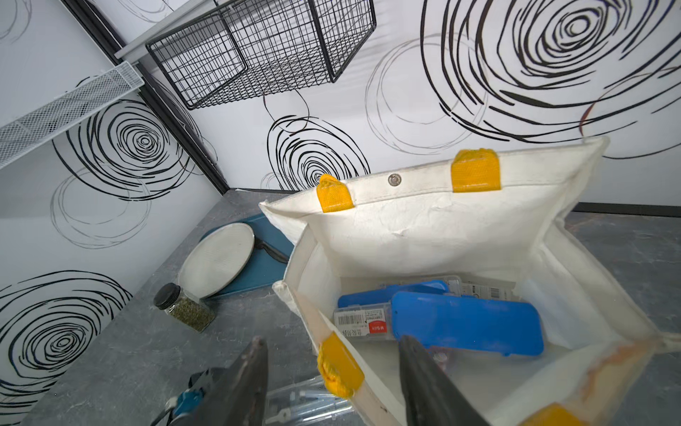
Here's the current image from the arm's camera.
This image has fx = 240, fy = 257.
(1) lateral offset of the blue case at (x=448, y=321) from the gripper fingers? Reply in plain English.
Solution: Centering the tool tip on the blue case at (x=448, y=321) calls for a sideways translation of 12.4 centimeters right.
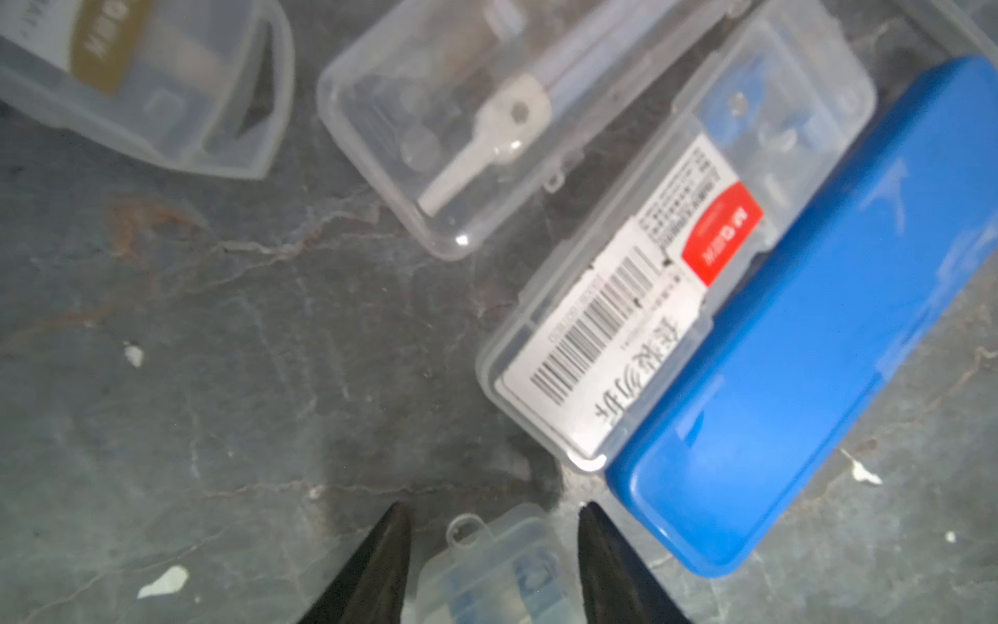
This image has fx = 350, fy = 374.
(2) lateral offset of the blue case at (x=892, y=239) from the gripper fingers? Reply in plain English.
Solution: Centering the tool tip on the blue case at (x=892, y=239) calls for a sideways translation of 11.1 centimeters right.
